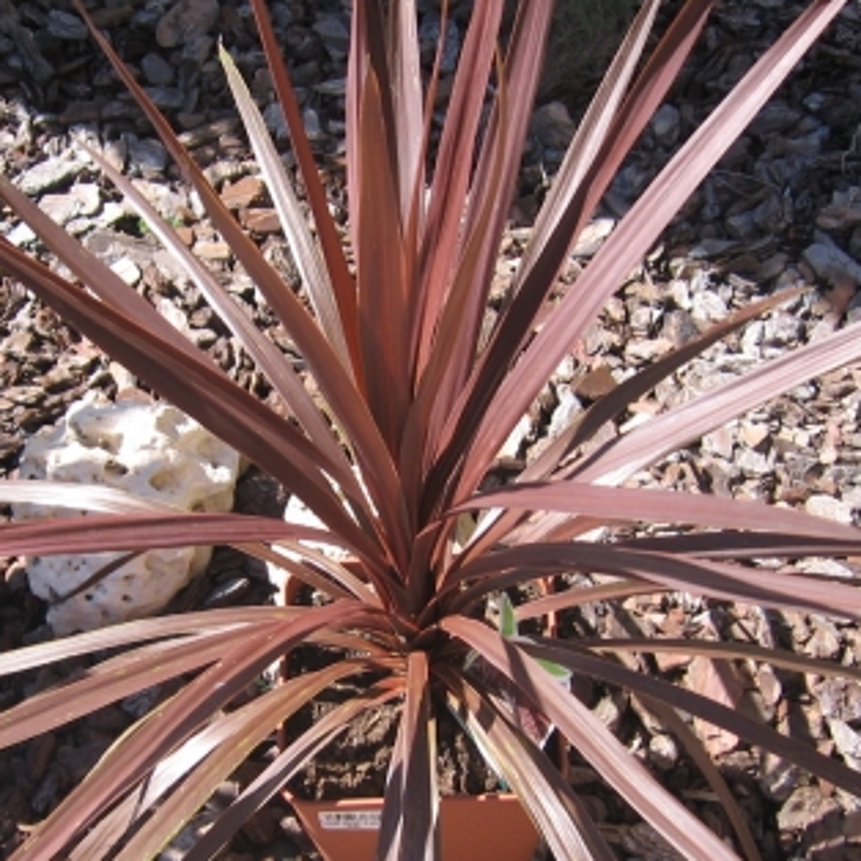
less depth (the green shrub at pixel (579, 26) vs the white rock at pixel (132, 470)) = white rock
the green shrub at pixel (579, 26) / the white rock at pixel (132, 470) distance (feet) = 2.5
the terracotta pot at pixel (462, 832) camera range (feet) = 5.2
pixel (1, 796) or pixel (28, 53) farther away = pixel (28, 53)
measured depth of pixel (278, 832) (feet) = 5.7
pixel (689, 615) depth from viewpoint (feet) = 5.9
